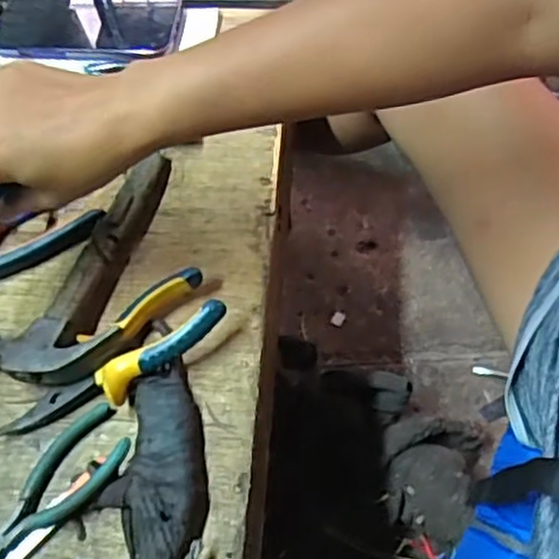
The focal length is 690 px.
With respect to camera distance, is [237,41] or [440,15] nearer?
[440,15]

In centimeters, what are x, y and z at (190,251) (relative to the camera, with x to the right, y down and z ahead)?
(-6.7, -2.3, 54.1)

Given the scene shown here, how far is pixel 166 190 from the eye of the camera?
56.5 cm

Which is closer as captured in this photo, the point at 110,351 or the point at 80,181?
the point at 80,181

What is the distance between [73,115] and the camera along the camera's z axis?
1.269ft

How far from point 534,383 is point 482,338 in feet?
0.983

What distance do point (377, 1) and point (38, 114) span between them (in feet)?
0.637

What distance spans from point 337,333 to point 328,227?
6.10 inches

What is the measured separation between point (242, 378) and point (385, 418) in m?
0.275

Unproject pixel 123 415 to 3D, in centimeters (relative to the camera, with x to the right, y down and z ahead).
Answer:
(-10.3, 8.9, 48.9)

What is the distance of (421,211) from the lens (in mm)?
926

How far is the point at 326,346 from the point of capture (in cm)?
83.8

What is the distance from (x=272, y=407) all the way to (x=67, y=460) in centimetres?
28.8

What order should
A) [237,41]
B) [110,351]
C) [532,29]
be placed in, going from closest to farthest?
1. [532,29]
2. [237,41]
3. [110,351]

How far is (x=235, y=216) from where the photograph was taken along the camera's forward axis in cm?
55.4

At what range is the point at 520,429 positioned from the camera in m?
0.564

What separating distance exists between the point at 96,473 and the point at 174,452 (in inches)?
1.90

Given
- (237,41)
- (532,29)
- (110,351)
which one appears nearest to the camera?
(532,29)

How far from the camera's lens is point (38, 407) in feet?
1.585

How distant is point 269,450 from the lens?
72.3cm

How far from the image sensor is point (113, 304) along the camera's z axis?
0.524 m

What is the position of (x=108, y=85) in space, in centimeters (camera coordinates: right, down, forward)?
(-9.7, -11.1, 39.5)

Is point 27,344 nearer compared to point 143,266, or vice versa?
point 27,344
